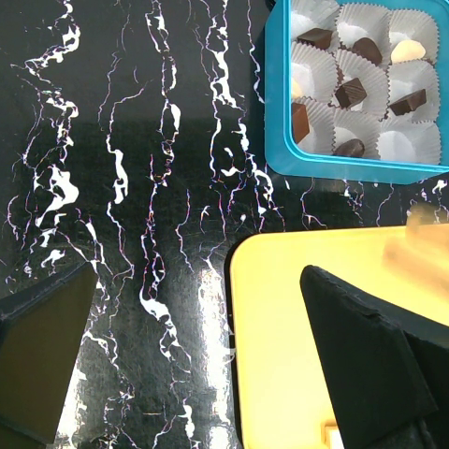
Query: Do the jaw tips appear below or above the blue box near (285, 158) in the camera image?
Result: below
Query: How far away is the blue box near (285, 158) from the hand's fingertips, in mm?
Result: approximately 223 millimeters
